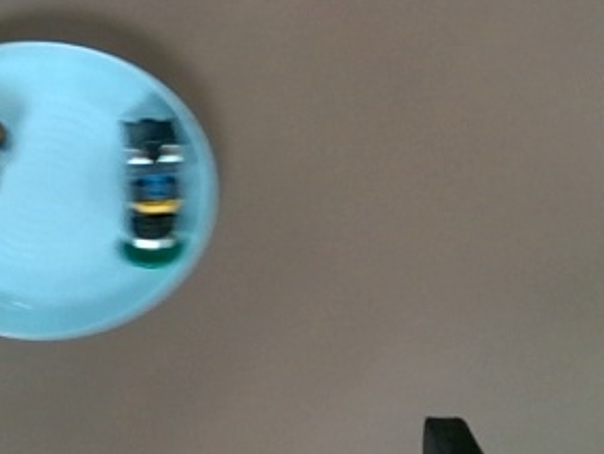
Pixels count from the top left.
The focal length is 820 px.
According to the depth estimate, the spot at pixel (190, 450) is 22.9 inches from the camera.
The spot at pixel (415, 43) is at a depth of 17.9 inches.
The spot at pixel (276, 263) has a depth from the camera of 20.2 inches.
